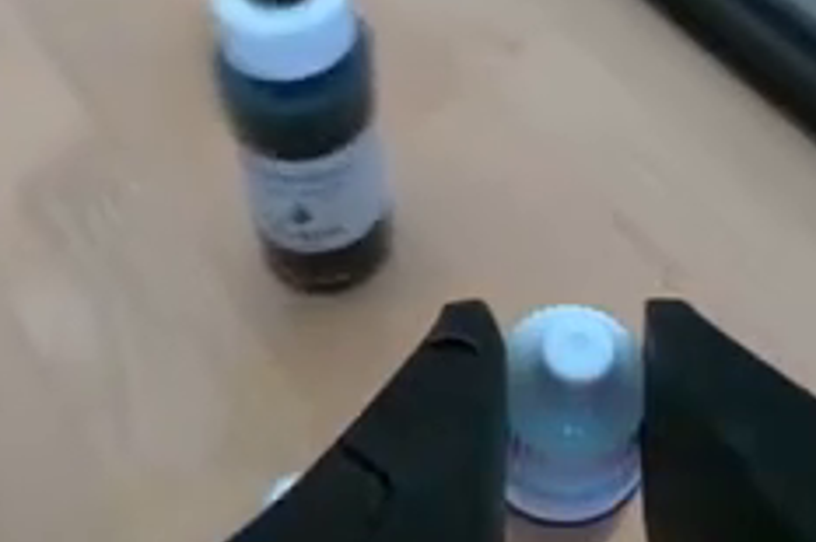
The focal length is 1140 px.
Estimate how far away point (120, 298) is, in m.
0.294
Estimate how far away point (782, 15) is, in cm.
32.2
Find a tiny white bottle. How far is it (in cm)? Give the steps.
Pixel: (569, 407)
Edges: (574, 305), (574, 526)
Apparent span = 526 - 305 = 221 px
Physical span ~ 2.1 cm
Depth = focal length * physical span / apparent span = 1140 * 2.1 / 221 = 10.8 cm
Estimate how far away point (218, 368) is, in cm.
28.0
